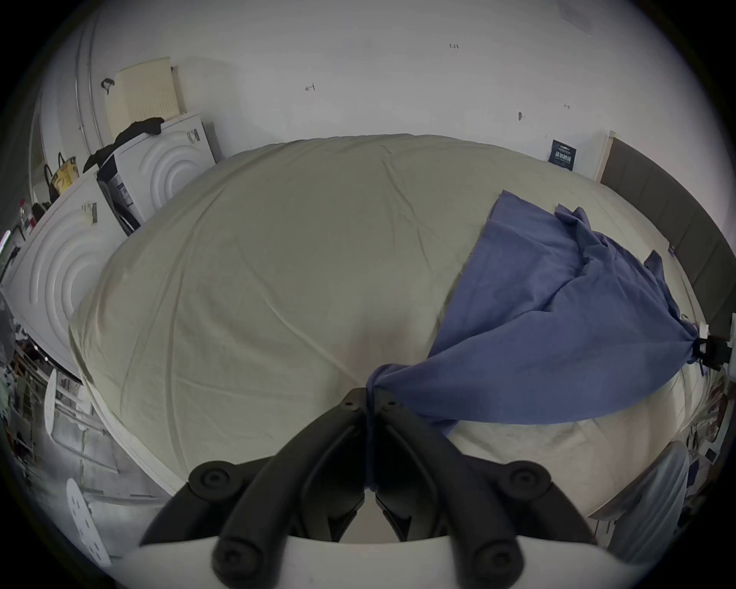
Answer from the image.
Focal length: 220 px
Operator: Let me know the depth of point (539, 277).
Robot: about 7.8 inches
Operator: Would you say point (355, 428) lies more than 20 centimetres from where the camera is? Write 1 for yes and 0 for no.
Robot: 0
